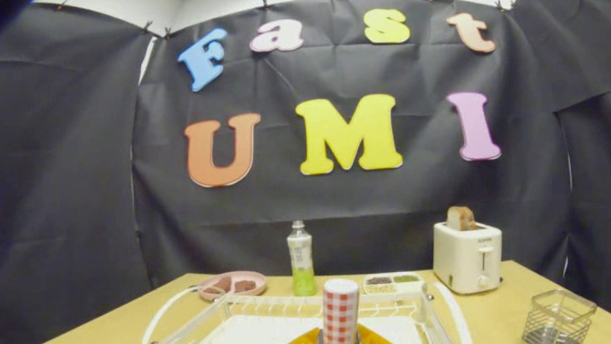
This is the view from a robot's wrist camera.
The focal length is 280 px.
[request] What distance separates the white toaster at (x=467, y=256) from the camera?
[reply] 50.5 cm, roughly.
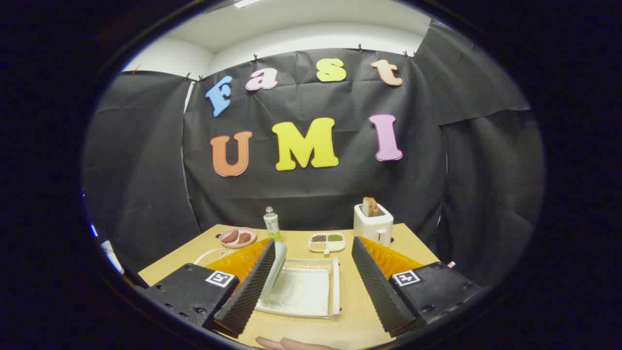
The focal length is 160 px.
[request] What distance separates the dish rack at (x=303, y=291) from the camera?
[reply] 34.0 cm, roughly.
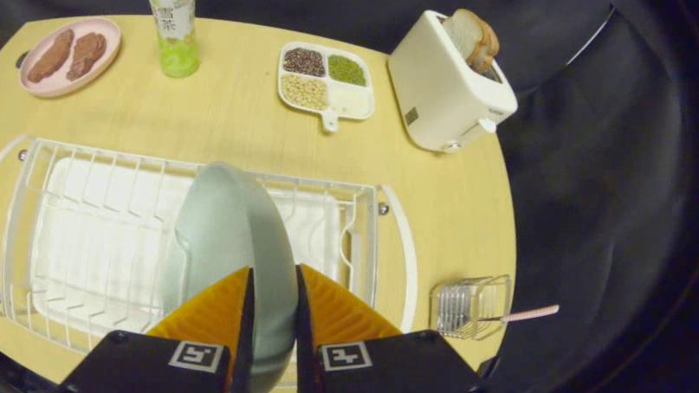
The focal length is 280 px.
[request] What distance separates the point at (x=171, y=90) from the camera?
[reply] 32.7 cm, roughly.
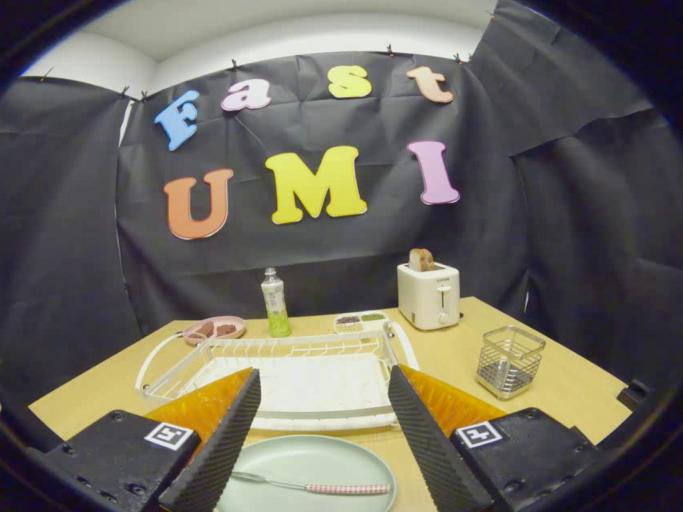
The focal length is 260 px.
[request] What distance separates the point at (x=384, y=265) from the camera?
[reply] 95.4 cm, roughly.
